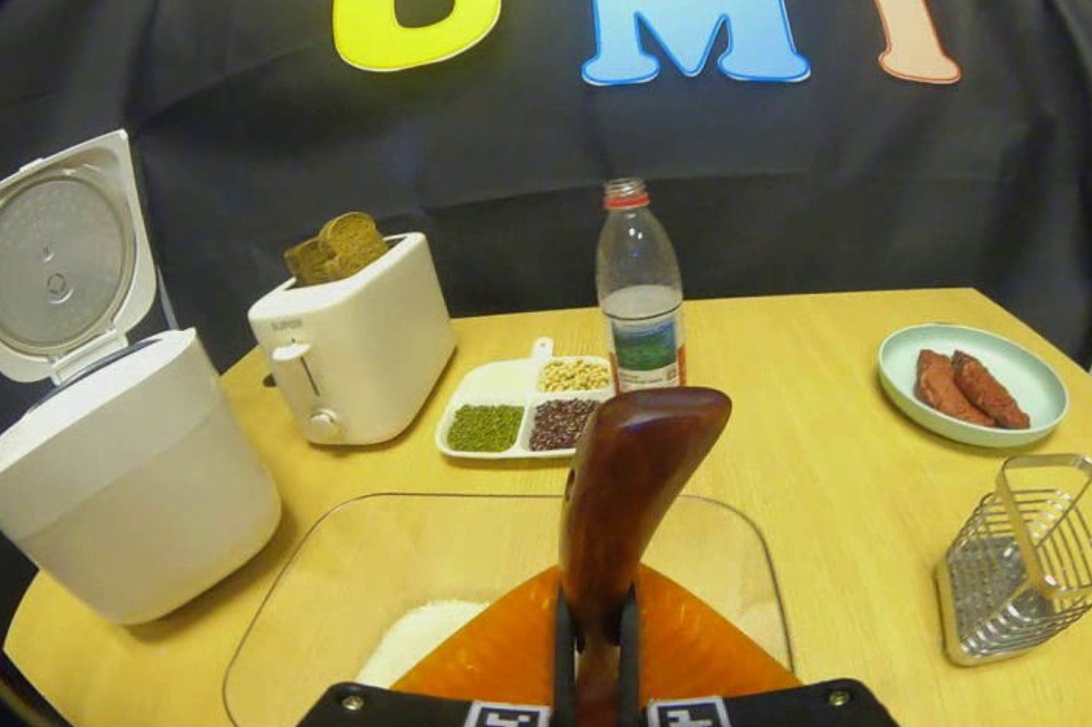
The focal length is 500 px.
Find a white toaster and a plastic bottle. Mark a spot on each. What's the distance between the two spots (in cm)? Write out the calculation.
White toaster: at (358, 341), depth ≈ 40.1 cm
Plastic bottle: at (639, 286), depth ≈ 34.5 cm
Gap across the image ≈ 23.9 cm
Depth gap = 40.1 − 34.5 = 5.6 cm
Distance = √(gap across the image² + depth gap²) = √(23.9² + 5.6²) = 24.5 cm
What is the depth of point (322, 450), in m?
0.44
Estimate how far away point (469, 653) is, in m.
0.09
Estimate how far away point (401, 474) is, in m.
0.41
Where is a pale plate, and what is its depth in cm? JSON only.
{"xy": [1010, 361], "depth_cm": 38.4}
